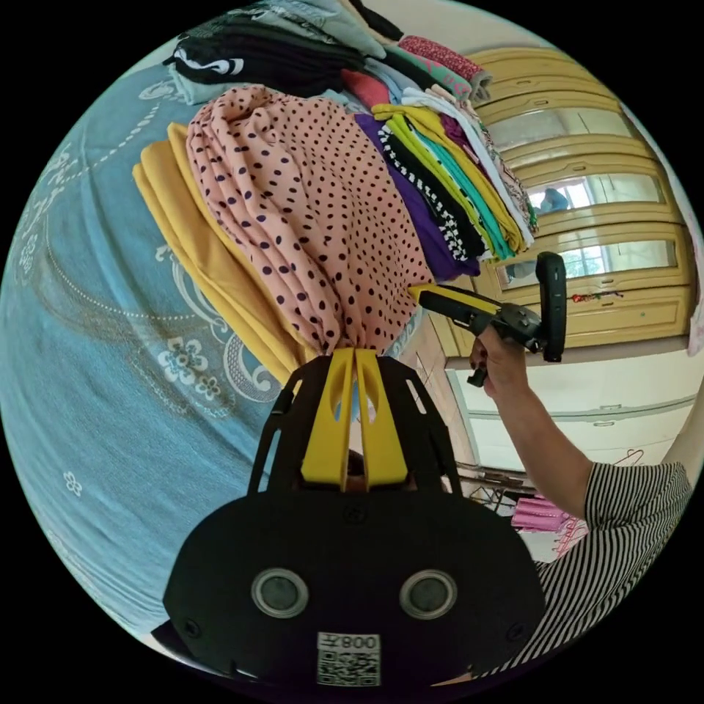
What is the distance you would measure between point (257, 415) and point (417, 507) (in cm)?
16.9

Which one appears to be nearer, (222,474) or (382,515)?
(382,515)

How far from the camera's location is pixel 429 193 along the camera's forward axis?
1.064 ft

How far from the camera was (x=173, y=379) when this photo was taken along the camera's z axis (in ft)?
0.436

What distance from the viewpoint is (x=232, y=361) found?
170mm

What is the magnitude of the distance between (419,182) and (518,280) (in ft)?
4.305

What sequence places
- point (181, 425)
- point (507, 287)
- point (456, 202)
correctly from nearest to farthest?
point (181, 425)
point (456, 202)
point (507, 287)

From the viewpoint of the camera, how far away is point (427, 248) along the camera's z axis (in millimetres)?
385

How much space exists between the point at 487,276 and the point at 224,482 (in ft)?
5.216

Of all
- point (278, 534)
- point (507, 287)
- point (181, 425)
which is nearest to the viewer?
point (278, 534)

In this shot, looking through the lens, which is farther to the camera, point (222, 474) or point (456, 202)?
point (456, 202)

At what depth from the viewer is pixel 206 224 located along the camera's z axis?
0.134 metres

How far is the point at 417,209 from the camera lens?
0.348 m

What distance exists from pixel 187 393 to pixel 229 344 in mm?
59

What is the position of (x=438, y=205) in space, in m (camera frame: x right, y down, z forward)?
(0.175, -0.312, 0.334)

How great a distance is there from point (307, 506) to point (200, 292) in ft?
0.638

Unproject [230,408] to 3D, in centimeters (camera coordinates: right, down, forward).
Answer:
(-11.0, 4.5, 16.2)

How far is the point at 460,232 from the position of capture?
34.6 centimetres

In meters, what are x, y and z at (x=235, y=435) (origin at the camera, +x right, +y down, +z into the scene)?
(-0.106, 0.070, 0.161)

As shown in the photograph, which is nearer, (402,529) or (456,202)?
(402,529)

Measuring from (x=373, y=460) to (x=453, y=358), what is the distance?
2016 millimetres

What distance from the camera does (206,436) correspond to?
144 mm

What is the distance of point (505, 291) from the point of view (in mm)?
1159
